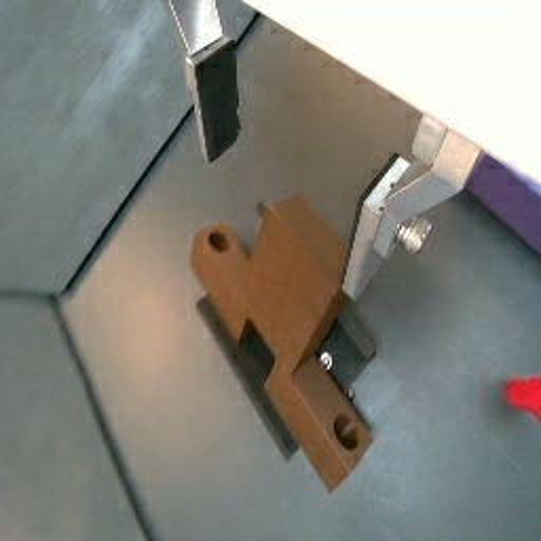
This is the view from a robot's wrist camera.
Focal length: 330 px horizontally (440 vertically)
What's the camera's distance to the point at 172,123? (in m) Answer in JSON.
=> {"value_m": 0.356}
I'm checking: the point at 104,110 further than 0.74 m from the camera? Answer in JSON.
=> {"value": false}
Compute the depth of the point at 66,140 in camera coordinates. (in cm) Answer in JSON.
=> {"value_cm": 34.0}
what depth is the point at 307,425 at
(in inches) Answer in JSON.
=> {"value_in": 9.0}
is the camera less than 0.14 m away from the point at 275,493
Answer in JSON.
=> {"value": false}
